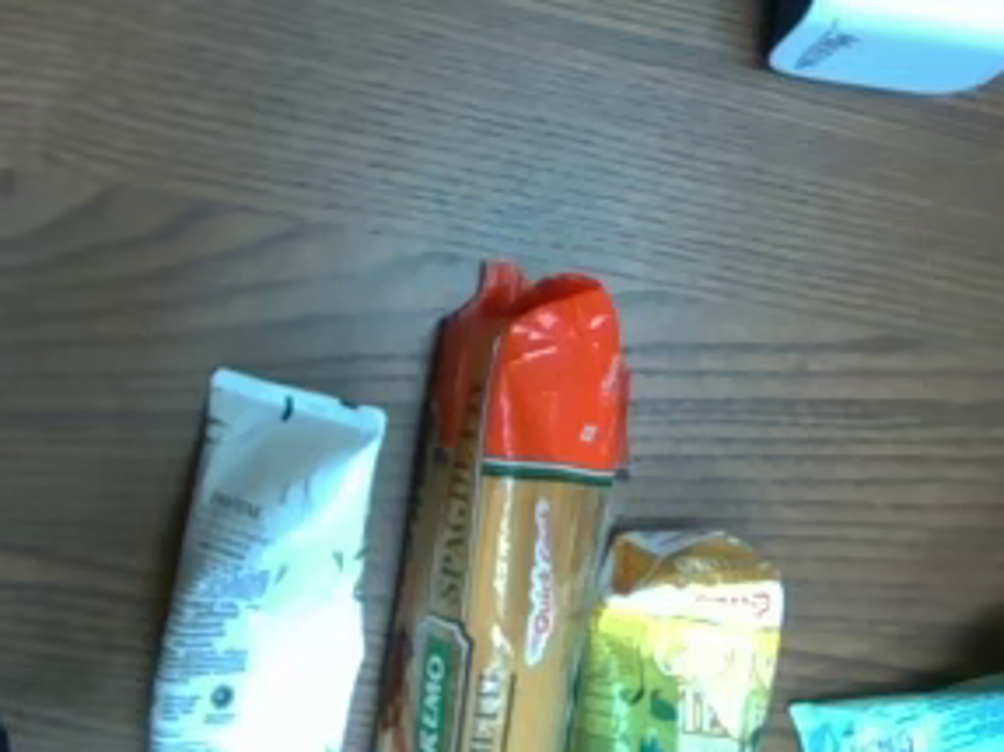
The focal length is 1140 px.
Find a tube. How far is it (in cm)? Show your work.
Location: (260, 627)
Edges: (158, 666), (347, 702)
Size in pixels = √((347 − 158)² + (702 − 666)²) = 192 px
Actual size ≈ 5.9 cm
Depth = focal length × actual size / size in pixels = 1140 × 5.9 / 192 = 35.0 cm
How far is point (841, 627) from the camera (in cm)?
44.5
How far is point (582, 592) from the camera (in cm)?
37.1
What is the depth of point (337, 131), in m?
0.394
